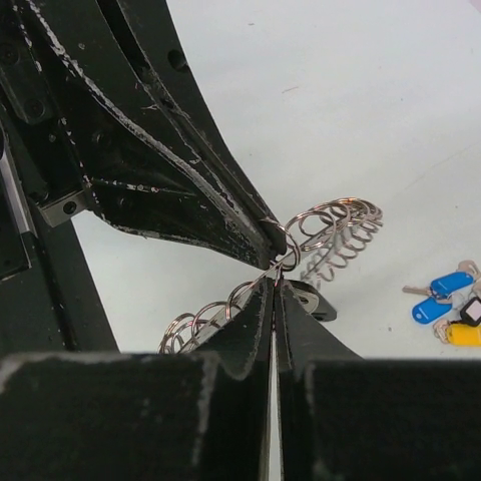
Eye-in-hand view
Prompt: What's the distance between the gripper's fingertips and the black-rimmed key tag? Spell it out.
Response: thirty-four centimetres

